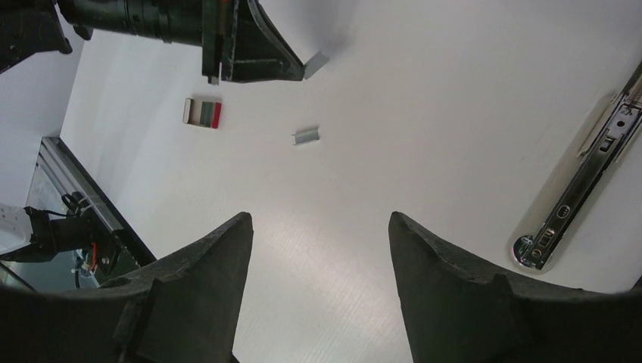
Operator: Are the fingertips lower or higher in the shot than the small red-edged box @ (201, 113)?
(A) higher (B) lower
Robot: (B) lower
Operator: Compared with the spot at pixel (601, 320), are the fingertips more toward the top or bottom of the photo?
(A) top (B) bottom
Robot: (A) top
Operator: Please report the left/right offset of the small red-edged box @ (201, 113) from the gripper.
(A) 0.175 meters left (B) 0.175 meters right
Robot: (A) 0.175 meters left
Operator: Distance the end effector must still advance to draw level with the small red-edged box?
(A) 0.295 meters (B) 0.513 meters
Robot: (A) 0.295 meters
